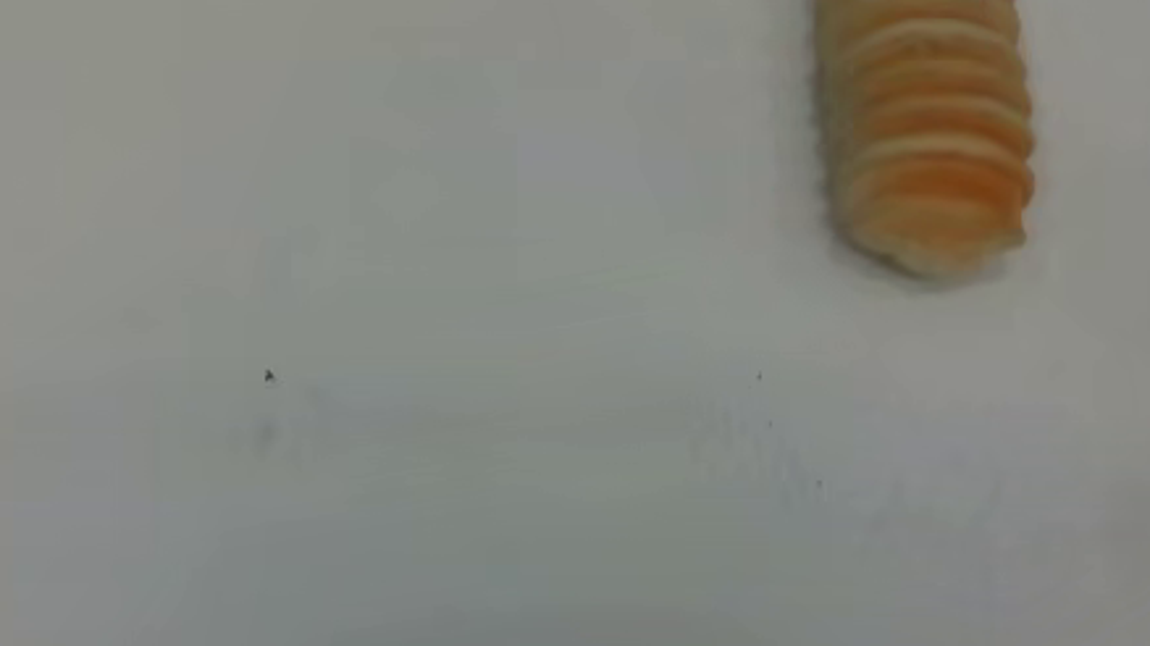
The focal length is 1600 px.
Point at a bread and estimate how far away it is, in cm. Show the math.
Position in the image: (922, 82)
Endpoints: (815, 98), (1026, 73)
Size in the image = sqrt((1026 - 815)**2 + (98 - 73)**2) = 212 px
Actual size ~ 6.7 cm
Depth = focal length * actual size / size in the image = 1600 * 6.7 / 212 = 50.6 cm
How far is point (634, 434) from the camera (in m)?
0.497
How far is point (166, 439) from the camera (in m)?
0.498
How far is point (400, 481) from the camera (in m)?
0.491
